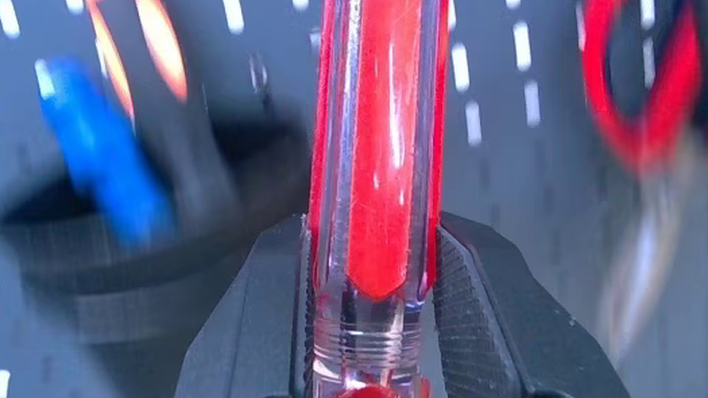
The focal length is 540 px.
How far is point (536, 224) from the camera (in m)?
0.214
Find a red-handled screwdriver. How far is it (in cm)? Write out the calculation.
Pixel: (383, 58)
Edges: (309, 211), (437, 219)
Apparent span = √((437 − 309)² + (219 − 211)²) = 128 px
Real span ≈ 2.3 cm
Depth = focal length × real span / apparent span = 540 × 2.3 / 128 = 9.7 cm
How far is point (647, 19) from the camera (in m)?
0.184
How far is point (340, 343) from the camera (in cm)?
9.1
